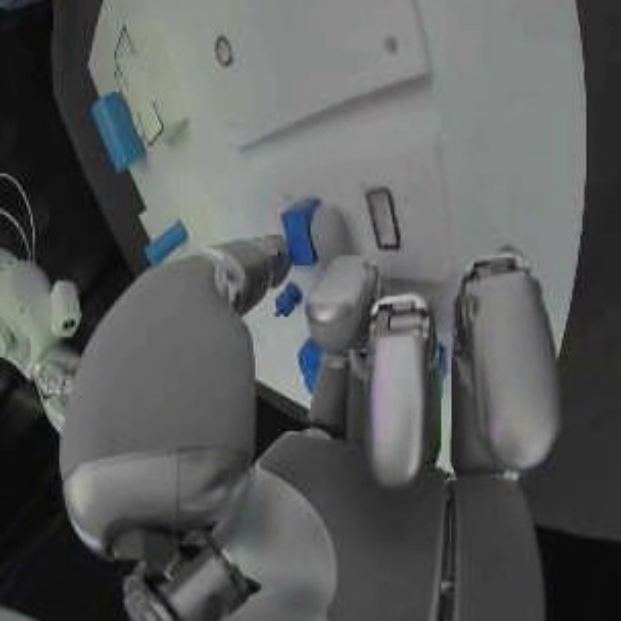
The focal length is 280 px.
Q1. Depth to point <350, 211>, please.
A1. 12.2 cm.

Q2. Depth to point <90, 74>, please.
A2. 22.4 cm.

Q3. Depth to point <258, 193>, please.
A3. 15.7 cm.

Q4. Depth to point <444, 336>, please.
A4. 13.7 cm.

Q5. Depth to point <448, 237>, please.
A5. 10.5 cm.

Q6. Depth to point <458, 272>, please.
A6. 11.2 cm.

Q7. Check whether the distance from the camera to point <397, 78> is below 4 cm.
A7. Nope.

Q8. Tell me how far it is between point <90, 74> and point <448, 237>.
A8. 41.0 cm.

